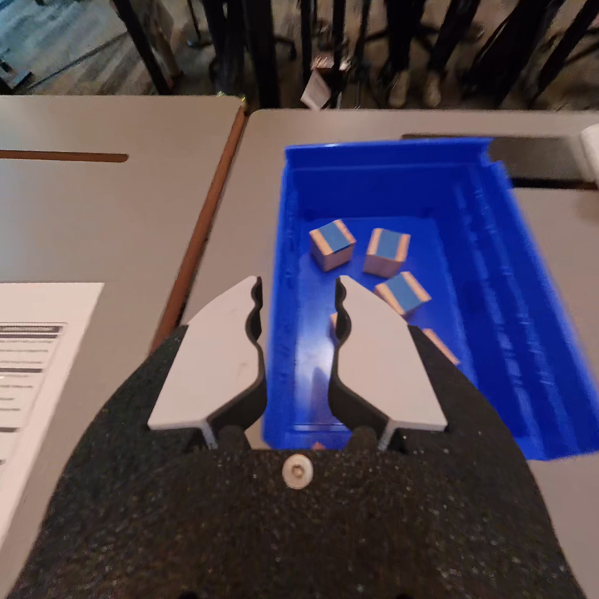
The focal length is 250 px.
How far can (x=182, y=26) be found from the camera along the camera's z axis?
220.0 cm

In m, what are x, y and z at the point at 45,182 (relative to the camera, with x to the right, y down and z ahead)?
(-0.397, -0.182, 0.392)

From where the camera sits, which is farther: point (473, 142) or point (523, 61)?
point (523, 61)

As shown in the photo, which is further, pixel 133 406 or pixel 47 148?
pixel 47 148

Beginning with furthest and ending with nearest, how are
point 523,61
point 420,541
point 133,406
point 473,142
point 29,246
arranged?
point 523,61
point 29,246
point 473,142
point 133,406
point 420,541

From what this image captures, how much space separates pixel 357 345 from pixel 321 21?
113.45 inches

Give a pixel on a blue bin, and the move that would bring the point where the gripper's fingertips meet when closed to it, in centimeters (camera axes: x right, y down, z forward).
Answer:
[531,324], offset (18.6, 3.1, 5.8)

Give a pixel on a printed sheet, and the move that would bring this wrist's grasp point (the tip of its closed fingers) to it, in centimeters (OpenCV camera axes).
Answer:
(35,372), offset (-28.2, 8.9, 12.6)

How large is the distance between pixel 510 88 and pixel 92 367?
2311 millimetres

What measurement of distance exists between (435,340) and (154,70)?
2370mm

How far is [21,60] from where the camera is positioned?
216.7cm

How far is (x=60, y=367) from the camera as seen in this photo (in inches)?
10.59

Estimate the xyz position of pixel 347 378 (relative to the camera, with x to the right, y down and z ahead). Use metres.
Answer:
(0.014, 0.023, 0.072)

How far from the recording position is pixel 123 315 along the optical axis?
0.290 metres

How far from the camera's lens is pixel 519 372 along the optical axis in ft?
0.689

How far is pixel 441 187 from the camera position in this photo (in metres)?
0.306

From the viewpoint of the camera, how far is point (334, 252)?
28.6cm

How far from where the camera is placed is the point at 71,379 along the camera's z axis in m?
0.264
